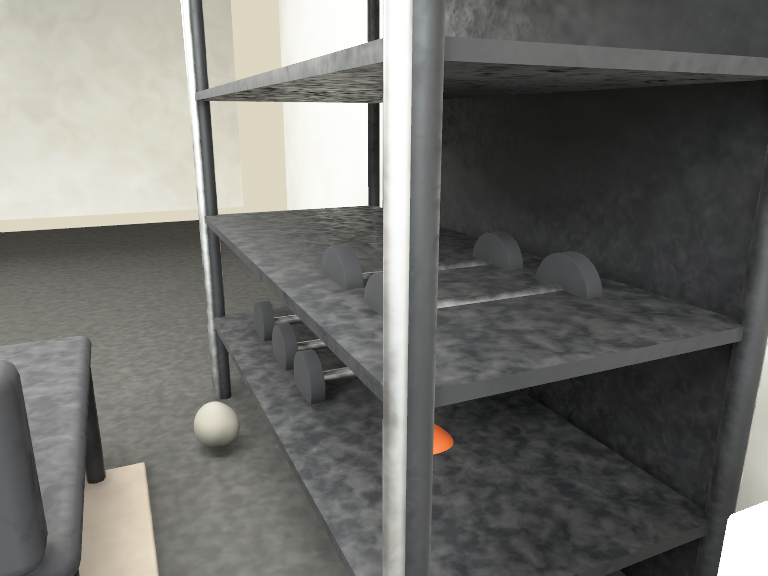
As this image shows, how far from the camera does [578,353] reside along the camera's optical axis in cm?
98.6

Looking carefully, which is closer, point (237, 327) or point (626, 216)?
point (626, 216)

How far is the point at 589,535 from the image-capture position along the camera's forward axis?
3.920 feet

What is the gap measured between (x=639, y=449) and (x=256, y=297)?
10.086 ft

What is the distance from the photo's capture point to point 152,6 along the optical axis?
24.108 feet

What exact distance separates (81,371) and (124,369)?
54.29 inches

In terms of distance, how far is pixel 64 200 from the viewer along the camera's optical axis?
24.522ft

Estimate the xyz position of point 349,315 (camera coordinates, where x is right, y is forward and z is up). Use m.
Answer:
(-0.068, 1.176, -0.054)

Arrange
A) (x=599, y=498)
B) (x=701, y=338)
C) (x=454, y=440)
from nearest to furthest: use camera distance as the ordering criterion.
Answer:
(x=701, y=338), (x=599, y=498), (x=454, y=440)

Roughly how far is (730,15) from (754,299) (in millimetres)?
536

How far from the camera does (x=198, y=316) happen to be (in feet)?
12.17

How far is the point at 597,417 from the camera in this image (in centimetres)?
156.7

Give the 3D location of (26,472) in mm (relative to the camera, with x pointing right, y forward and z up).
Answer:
(-513, 854, -265)

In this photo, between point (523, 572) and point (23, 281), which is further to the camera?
point (23, 281)

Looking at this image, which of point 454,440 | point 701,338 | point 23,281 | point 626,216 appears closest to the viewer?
point 701,338

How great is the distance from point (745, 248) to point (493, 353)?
22.42 inches

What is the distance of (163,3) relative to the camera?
7.39m

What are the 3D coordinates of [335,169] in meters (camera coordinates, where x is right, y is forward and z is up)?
(-0.328, 4.032, 0.802)

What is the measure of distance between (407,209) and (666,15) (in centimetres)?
89.1

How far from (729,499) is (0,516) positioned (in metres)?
1.29

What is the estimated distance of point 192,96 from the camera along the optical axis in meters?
2.26

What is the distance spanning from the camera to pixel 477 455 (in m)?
1.48
